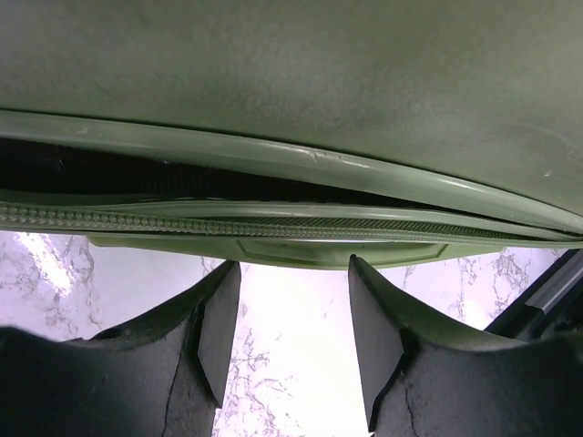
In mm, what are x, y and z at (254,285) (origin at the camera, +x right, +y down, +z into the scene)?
(-27, 43, 232)

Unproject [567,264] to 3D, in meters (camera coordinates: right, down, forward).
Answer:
(0.313, 0.052, 0.409)

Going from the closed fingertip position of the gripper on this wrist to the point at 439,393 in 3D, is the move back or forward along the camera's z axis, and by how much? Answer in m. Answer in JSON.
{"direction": "back", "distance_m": 0.093}

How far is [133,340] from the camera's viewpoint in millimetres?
67

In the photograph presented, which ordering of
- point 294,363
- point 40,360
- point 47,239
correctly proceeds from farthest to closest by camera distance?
point 294,363, point 47,239, point 40,360

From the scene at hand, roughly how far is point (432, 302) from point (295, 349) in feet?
0.44

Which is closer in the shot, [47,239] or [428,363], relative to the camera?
[428,363]

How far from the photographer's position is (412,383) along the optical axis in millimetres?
67

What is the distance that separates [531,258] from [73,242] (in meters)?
0.41

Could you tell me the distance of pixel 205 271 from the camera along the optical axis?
0.710ft

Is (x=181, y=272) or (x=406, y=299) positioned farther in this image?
(x=181, y=272)

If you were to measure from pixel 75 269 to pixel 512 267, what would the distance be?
377mm

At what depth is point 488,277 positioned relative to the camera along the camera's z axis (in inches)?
13.49

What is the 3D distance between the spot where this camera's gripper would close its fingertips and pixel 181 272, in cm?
9.0

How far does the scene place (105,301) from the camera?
19.3cm

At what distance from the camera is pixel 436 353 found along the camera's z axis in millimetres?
56

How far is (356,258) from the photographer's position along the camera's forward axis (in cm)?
14.0

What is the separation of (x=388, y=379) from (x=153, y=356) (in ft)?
0.18

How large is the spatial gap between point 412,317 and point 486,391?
3.8cm

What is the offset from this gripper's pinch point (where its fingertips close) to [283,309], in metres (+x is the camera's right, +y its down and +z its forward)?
(-0.007, 0.043, 0.095)

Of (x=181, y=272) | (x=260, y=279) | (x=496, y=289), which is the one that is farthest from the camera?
(x=496, y=289)

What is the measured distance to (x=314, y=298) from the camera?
25.5 centimetres

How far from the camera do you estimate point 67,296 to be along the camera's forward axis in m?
0.18

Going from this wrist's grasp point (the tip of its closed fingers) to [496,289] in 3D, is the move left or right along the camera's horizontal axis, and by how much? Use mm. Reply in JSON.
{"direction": "right", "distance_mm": 200}

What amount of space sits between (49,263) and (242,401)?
147 millimetres

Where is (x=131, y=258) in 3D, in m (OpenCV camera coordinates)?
(-0.091, 0.021, 0.196)

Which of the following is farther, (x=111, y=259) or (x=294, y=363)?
(x=294, y=363)
